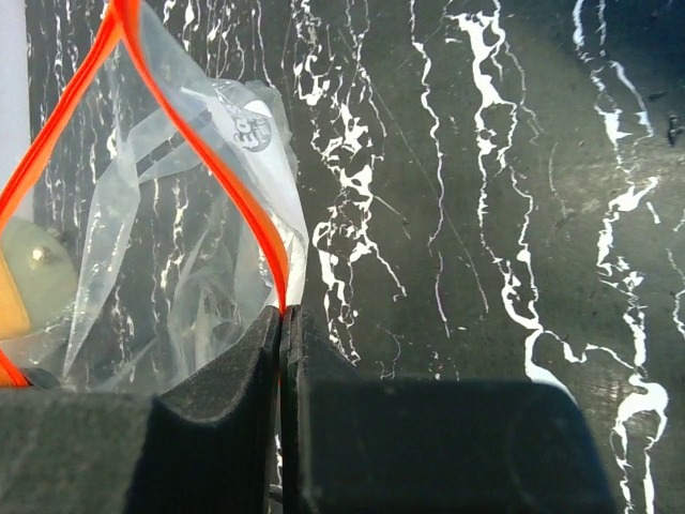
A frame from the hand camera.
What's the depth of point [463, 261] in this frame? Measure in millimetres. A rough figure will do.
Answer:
291 millimeters.
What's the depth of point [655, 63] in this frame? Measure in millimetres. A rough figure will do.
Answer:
235 millimeters.
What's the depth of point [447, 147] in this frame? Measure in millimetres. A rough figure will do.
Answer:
296 millimeters.
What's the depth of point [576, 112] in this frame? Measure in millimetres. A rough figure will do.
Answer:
255 millimeters.
